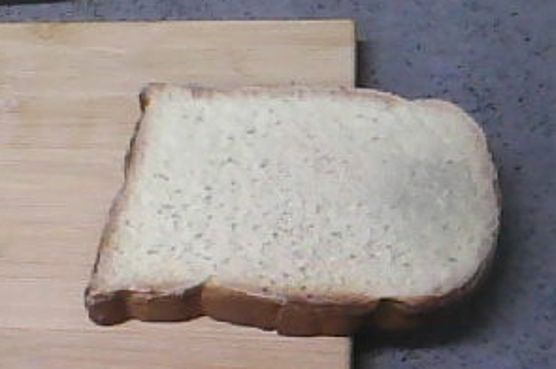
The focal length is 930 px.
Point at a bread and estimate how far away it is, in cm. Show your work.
Location: (294, 209)
Endpoints: (111, 207), (498, 215)
Apparent span = sqrt((498 - 111)**2 + (215 - 207)**2) = 387 px
Actual span ~ 13.5 cm
Depth = focal length * actual span / apparent span = 930 * 13.5 / 387 = 32.4 cm
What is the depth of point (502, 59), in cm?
41.4
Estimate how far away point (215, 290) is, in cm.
31.3
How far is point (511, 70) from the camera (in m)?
0.408
